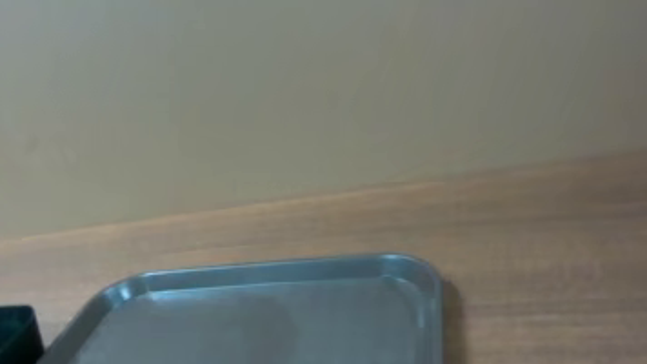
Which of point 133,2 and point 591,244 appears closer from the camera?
point 591,244

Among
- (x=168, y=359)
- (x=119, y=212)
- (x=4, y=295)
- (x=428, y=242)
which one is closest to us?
(x=168, y=359)

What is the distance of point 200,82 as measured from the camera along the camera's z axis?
596mm

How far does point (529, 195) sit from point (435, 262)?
0.420 ft

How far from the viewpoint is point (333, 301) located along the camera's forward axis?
448mm

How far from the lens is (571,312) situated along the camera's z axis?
391 millimetres

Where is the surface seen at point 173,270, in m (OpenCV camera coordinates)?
(-0.135, 0.079, 0.513)

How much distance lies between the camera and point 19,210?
0.696 meters

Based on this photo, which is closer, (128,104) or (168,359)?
(168,359)

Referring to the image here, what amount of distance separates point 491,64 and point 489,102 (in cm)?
3.6

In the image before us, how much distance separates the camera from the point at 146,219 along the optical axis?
0.671 m

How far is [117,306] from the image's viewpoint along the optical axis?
0.498 metres

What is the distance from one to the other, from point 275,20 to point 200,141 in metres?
0.150

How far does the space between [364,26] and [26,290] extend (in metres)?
0.421

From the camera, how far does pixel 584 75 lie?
1.815 ft

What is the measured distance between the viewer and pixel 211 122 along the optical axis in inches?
24.16

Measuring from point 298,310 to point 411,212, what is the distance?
0.165 m

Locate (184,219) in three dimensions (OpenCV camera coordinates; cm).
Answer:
(-15.7, 4.2, 64.9)

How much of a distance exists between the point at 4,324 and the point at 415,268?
338mm

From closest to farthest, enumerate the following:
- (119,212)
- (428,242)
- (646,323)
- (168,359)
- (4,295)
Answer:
(646,323), (168,359), (428,242), (4,295), (119,212)

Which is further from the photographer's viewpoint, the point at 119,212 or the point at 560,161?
the point at 119,212

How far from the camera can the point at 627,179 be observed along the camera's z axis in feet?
1.762

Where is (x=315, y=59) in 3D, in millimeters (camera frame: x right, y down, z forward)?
(-10, -116, 574)
